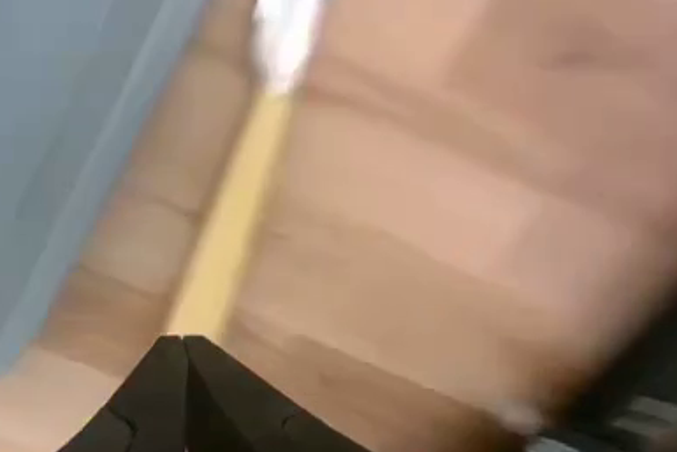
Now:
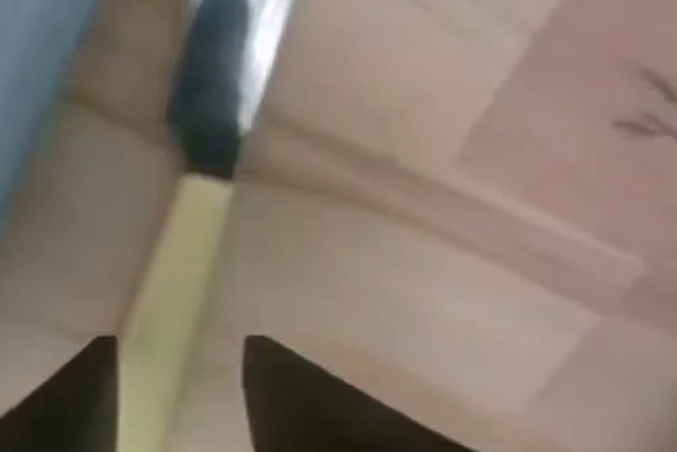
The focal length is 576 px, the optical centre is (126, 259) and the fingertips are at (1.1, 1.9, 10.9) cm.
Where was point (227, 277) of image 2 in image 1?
[287, 167]
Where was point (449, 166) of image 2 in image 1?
[431, 83]
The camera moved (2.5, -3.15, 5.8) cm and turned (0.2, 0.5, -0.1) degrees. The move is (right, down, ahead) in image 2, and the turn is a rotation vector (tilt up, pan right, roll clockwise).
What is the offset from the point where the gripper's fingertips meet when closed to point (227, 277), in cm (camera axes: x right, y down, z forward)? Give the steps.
In image 1: (287, 167)
Lens distortion: small
Corrected for the turn = (287, 167) rotated by (-0.2, -0.5, 0.1) degrees = (282, 170)
Disparity in y = 170 - 277 = -107 px
Pixels from centre = 170 - 259 = -89 px
Depth = (focal length · move down - pixels from centre · move ahead) / disparity = (576 · (-3.15) - (-89) · 5.8) / (-107) = (-1814.4 - (-516.2)) / (-107) = -1298.2 / (-107) = 12.1 cm
Right of the camera = (x - centre x) · depth / focal length = (227 - 126) · 12.1 / 576 = 2.1 cm
Down from the camera = (y - centre y) · depth / focal length = (277 - 259) · 12.1 / 576 = 0.4 cm
Offset = (right, down, depth) - fingertips = (2.1, 0.4, 12.1) - (1.1, 1.9, 10.9) = (1.0, -1.5, 1.2) cm
Between the fingers? no
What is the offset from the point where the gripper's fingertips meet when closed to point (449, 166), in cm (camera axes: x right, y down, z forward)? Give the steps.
In image 1: (431, 83)
Lens distortion: small
Corrected for the turn = (431, 83) rotated by (-0.2, -0.5, 0.1) degrees = (425, 87)
Disparity in y = 87 - 166 = -79 px
Pixels from centre = 87 - 259 = -172 px
Depth = (focal length · move down - pixels from centre · move ahead) / disparity = (576 · (-3.15) - (-172) · 5.8) / (-79) = (-1814.4 - (-997.6)) / (-79) = -816.8 / (-79) = 10.3 cm
Right of the camera = (x - centre x) · depth / focal length = (449 - 126) · 10.3 / 576 = 5.8 cm
Down from the camera = (y - centre y) · depth / focal length = (166 - 259) · 10.3 / 576 = -1.7 cm
Offset = (right, down, depth) - fingertips = (5.8, -1.7, 10.3) - (1.1, 1.9, 10.9) = (4.7, -3.6, -0.6) cm
Between the fingers? no
